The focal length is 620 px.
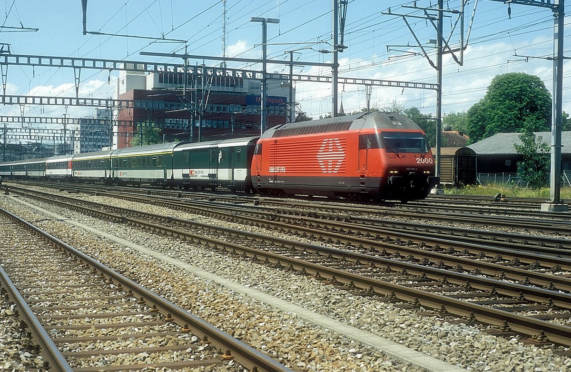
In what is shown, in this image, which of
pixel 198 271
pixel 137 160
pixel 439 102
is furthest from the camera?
pixel 137 160

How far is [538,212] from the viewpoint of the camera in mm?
19656

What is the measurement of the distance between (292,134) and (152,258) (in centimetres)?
1529

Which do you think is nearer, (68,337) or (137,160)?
(68,337)

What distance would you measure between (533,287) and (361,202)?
51.0 ft

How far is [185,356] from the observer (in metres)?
5.70

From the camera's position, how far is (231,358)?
18.1ft

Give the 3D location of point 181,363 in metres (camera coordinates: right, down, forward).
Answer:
(-0.91, 1.55, 5.42)

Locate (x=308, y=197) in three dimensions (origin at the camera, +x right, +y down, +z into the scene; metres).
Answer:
(1.07, 0.53, 28.66)

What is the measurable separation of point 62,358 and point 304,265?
5.43 meters

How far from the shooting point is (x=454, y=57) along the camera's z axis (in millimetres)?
25516

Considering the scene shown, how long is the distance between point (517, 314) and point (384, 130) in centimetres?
1531

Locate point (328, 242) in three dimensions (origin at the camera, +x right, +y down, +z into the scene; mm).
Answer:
(935, 1230, 13469)

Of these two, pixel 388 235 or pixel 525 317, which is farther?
pixel 388 235

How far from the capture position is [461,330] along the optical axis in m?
6.53

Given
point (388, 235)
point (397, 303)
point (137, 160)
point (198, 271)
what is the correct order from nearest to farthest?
1. point (397, 303)
2. point (198, 271)
3. point (388, 235)
4. point (137, 160)

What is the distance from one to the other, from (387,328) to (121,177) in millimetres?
44219

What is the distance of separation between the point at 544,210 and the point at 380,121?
629cm

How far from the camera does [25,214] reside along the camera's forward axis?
2284cm

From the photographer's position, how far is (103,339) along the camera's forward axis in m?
6.20

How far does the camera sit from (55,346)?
5598 mm

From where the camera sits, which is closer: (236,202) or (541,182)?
(236,202)

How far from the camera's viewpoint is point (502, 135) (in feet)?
184
